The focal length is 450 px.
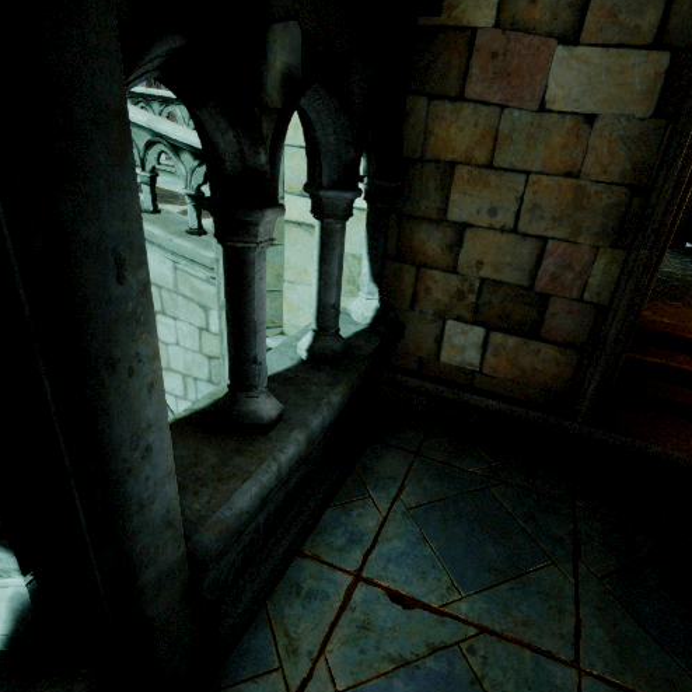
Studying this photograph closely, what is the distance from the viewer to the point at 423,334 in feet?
14.4

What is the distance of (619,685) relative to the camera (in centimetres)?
234

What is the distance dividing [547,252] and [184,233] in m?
4.17

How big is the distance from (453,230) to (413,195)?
46cm

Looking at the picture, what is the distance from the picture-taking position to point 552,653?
2.49 metres

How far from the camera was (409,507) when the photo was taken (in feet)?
11.3

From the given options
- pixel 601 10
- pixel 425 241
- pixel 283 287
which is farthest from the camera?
pixel 283 287

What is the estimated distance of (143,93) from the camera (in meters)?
8.75

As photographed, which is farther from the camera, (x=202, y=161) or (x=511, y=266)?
(x=202, y=161)

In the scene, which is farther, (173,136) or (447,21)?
(173,136)

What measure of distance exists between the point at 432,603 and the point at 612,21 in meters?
4.01

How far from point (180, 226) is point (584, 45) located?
4.64 m

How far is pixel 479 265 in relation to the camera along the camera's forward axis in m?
3.91

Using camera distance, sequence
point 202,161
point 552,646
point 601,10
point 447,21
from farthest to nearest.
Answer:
point 202,161 > point 447,21 > point 601,10 > point 552,646

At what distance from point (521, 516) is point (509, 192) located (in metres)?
2.60

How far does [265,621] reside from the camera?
8.55 ft

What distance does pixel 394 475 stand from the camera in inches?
148

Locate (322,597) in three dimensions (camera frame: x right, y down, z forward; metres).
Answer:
(-0.14, 1.55, 2.75)

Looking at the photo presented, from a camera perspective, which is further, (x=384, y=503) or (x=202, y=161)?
(x=202, y=161)

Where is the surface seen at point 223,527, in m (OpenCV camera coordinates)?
(-0.55, 0.82, 2.05)

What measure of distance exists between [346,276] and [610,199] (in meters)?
2.38

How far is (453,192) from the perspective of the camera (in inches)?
149

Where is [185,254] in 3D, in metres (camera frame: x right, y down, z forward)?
(-1.85, -1.07, 5.40)
